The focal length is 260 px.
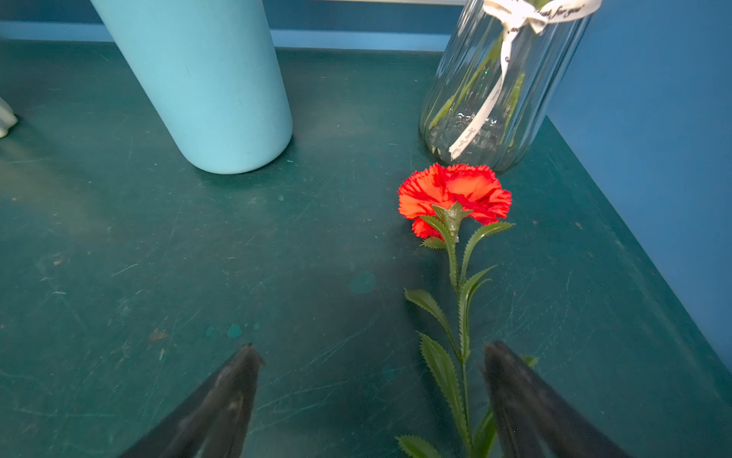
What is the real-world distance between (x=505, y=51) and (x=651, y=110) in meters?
0.199

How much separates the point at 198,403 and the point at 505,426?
0.096 meters

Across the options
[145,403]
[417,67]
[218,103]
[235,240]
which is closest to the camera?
[145,403]

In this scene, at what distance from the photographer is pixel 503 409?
8.7 centimetres

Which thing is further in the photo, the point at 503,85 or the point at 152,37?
the point at 503,85

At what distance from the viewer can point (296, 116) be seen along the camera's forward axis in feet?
0.922

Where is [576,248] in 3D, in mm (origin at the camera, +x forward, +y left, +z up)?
(214, -175, -25)

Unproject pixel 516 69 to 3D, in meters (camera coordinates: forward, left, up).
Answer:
(0.170, -0.100, 0.091)

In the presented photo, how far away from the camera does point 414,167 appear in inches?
9.91

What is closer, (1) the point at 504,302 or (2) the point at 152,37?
(2) the point at 152,37

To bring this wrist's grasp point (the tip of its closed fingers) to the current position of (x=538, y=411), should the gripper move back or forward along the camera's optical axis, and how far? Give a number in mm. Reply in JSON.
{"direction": "back", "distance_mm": 24}

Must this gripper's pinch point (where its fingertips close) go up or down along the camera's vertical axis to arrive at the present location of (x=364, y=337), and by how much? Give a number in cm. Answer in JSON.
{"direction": "down", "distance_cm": 2.2}

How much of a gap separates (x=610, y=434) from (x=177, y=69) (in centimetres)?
32.2

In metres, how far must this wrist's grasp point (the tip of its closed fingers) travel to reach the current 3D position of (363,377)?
0.069

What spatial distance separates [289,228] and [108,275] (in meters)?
0.122

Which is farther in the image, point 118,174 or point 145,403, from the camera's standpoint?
point 118,174

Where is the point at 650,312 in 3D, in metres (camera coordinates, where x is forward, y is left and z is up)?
(0.188, -0.209, -0.066)

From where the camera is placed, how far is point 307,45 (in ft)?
1.212

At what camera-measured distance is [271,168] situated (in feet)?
0.779

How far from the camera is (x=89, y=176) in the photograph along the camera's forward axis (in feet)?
0.716

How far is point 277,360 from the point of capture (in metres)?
0.154

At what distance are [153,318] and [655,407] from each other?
313 millimetres

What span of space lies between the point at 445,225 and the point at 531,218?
4.05 inches

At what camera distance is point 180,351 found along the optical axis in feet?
0.503

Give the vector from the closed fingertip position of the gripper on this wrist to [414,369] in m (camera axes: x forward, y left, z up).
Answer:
(0.062, -0.029, -0.037)

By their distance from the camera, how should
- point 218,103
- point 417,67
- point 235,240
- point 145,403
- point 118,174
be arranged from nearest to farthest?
point 145,403 < point 218,103 < point 235,240 < point 118,174 < point 417,67

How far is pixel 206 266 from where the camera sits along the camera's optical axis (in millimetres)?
183
